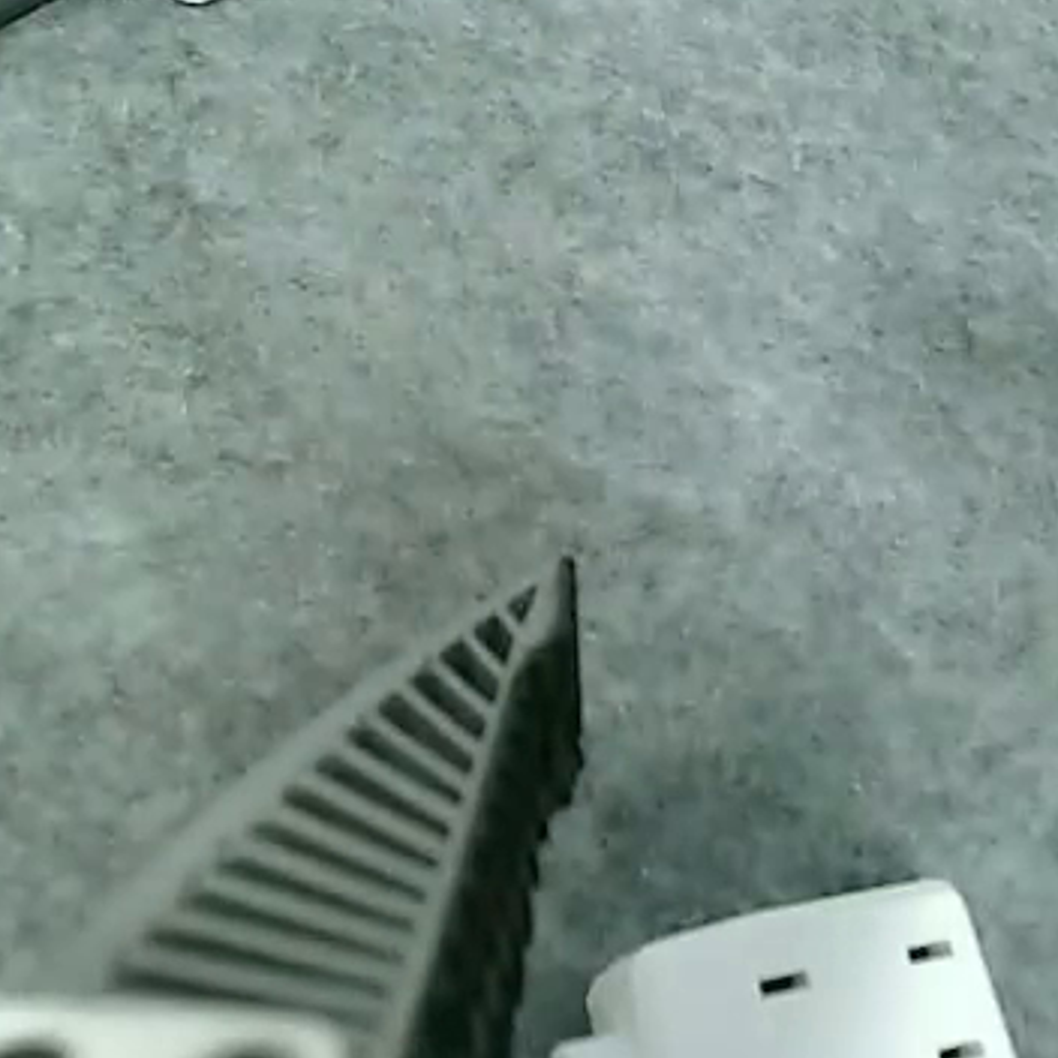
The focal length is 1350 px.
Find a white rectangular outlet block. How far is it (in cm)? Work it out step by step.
Pixel: (785, 1011)
Opposite edges: (593, 981), (990, 981)
Size in pixels = 990 - 593 = 397 px
Physical size: about 5.1 cm
Depth = focal length * physical size / size in pixels = 1350 * 5.1 / 397 = 17.3 cm
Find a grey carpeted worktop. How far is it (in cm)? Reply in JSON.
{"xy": [758, 244], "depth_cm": 25.8}
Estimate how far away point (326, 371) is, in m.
0.206
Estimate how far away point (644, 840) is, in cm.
18.6
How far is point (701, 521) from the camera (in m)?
0.218
